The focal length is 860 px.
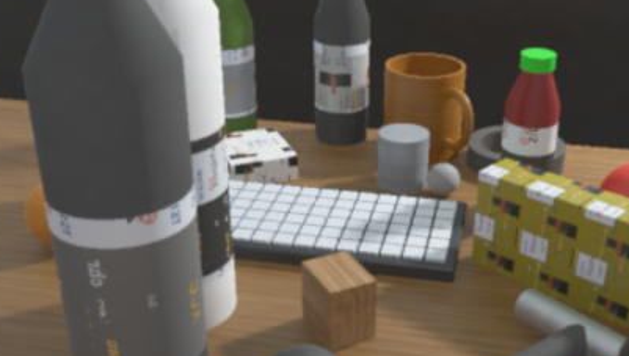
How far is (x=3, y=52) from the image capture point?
1.45 meters

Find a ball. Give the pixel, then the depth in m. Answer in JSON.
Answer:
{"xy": [443, 179], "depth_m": 0.843}

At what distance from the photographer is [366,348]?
630 millimetres

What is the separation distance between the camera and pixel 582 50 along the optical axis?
122.1 cm

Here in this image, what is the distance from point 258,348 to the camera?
0.63 m

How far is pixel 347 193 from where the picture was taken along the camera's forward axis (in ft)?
2.72

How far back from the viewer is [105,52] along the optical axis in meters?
0.46

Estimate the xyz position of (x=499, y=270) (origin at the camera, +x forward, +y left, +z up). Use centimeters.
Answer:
(72.1, -15.6, -7.8)

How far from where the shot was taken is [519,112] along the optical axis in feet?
2.54

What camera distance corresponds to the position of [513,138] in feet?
2.58
